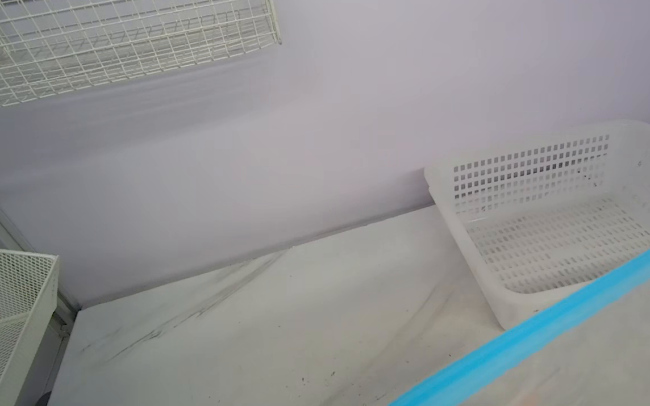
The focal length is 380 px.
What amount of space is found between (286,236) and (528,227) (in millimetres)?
384

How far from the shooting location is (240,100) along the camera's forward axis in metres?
0.53

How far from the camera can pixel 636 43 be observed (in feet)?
1.91

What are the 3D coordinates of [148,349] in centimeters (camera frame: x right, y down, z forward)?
(-22.6, 18.1, 51.9)

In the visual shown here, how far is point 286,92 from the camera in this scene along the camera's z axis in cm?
52.9

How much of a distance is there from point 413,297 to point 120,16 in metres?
0.45

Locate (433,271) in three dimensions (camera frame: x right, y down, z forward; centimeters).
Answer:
(15.6, 9.2, 52.7)

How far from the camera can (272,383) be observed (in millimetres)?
445

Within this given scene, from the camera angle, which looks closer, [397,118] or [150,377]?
[150,377]

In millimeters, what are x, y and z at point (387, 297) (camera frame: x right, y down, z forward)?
(87, 121, 507)

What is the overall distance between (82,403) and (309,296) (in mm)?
289

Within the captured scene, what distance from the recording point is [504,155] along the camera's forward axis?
0.55 meters

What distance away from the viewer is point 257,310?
1.749ft

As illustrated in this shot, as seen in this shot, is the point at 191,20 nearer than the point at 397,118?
Yes

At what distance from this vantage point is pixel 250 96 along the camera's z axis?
524mm

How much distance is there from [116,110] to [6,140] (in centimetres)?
12.8

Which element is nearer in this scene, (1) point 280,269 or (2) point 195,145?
(2) point 195,145

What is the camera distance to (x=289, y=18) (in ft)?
1.59

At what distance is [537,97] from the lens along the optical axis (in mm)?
600

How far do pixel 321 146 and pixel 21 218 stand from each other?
0.41 meters

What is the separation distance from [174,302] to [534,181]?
22.26 inches

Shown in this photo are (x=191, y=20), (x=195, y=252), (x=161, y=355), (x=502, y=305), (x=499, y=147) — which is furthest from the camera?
(x=195, y=252)

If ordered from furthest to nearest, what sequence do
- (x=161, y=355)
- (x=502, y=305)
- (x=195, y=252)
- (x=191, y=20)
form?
(x=195, y=252), (x=161, y=355), (x=191, y=20), (x=502, y=305)
